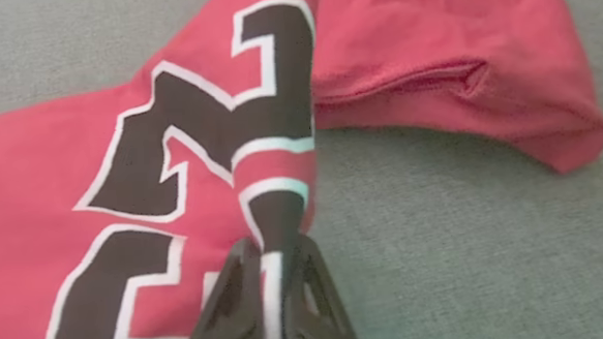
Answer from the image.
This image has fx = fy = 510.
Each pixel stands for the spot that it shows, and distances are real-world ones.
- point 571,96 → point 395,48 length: 2.6 in.
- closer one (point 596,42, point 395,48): Point 395,48.
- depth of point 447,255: 7.7 in.
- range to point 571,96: 7.7 in.
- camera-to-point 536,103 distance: 7.6 in.
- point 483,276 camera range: 7.5 in.
